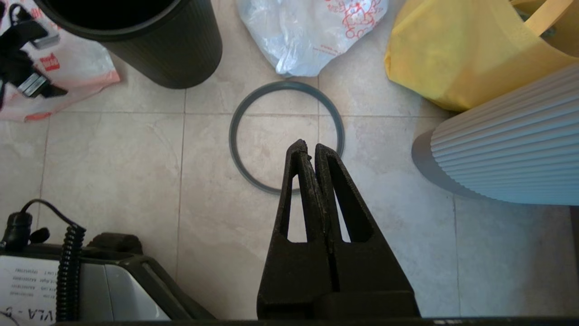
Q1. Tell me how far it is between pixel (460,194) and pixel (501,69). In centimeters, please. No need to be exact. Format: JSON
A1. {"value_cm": 31}

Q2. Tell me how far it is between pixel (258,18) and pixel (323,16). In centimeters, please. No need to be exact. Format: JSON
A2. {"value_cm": 13}

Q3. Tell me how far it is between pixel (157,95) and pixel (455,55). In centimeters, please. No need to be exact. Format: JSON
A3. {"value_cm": 61}

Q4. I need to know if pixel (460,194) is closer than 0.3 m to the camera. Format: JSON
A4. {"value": false}

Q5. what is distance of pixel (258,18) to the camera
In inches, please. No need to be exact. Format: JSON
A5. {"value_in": 24}

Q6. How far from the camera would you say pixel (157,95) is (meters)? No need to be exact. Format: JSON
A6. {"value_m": 0.65}

